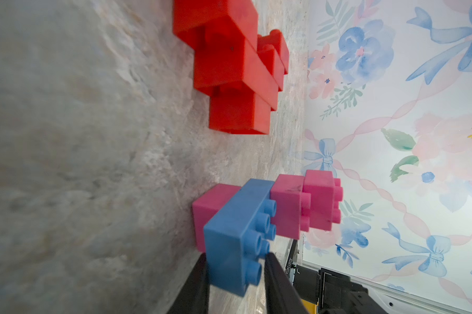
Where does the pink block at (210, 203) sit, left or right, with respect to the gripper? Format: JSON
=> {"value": "left"}
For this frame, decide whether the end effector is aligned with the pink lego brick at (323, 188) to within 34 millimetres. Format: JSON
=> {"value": false}
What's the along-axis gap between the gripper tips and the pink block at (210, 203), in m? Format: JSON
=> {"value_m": 0.016}
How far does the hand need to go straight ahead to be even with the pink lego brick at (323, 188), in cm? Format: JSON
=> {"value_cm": 3.0}
